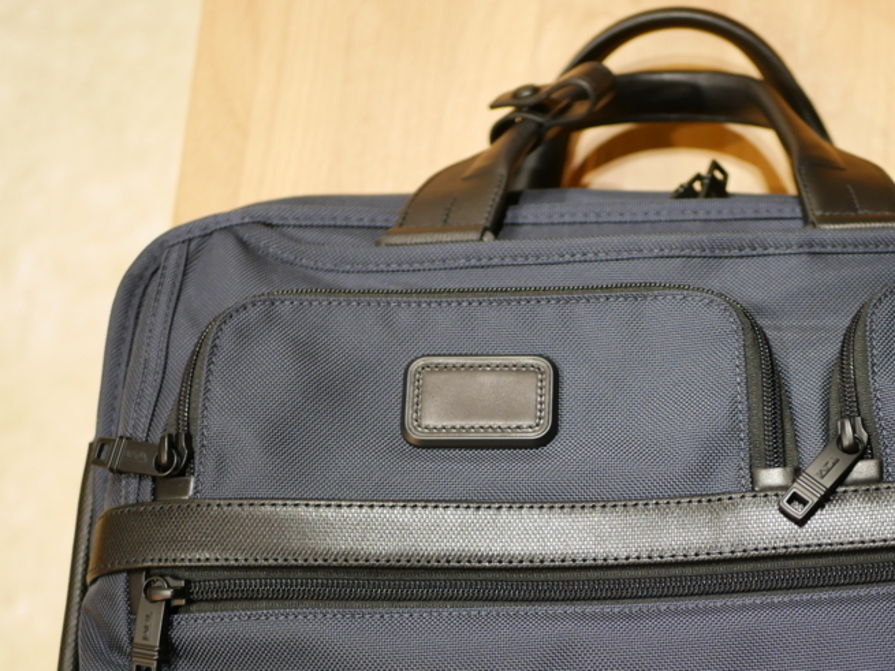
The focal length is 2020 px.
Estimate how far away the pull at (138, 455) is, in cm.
75.1
